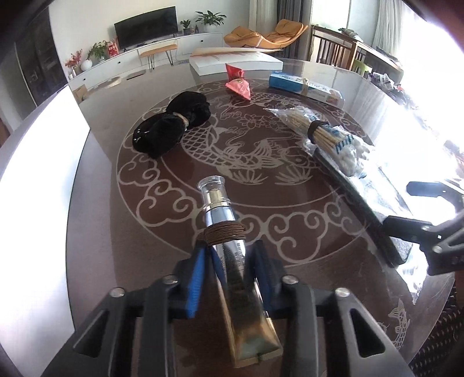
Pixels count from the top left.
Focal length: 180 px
Measured point to point, the silver cream tube at [229, 246] and the white flat box at [234, 59] are 16.1in apart.
Of the white flat box at [234, 59] and the silver cream tube at [229, 246], the one in front from the camera's view is the silver cream tube.
The distance from the camera to the rolled black cloth at [171, 127] is 6.1in.
In this image, the depth of the point at [256, 323] is roughly 3.3in.
The distance between the camera and the point at [94, 221] comes out to 5.6in.
Going straight from the rolled black cloth at [171, 127] to the point at [356, 103] covers 15.5in.
